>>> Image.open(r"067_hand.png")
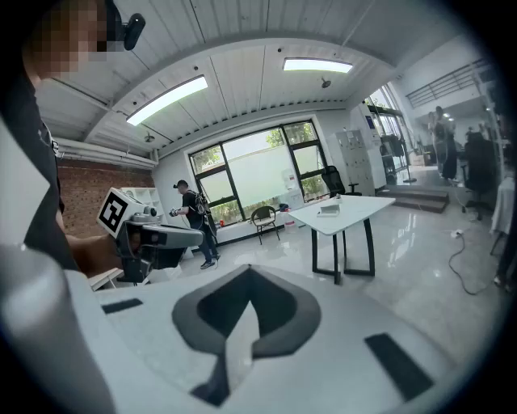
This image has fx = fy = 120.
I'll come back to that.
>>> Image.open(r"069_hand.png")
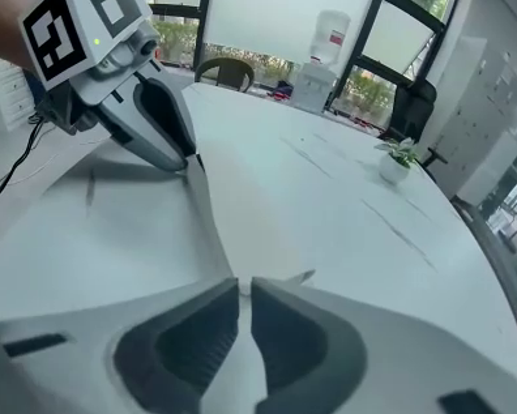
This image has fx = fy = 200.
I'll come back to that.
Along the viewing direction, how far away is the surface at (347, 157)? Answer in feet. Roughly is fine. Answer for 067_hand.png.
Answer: about 8 feet
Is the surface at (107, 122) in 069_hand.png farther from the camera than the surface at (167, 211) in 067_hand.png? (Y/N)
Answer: N
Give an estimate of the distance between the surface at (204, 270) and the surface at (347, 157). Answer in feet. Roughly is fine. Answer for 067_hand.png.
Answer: about 13 feet
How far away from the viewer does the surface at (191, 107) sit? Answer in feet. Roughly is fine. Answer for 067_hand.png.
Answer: about 6 feet
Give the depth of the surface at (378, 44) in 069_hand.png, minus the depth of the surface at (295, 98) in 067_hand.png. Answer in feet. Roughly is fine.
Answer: -2 feet
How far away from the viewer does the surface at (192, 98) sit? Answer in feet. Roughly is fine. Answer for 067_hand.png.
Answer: about 5 feet
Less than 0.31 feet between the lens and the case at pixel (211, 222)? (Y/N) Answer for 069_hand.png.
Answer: N
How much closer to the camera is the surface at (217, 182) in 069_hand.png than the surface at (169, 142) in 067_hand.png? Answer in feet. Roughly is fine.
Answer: 7 feet
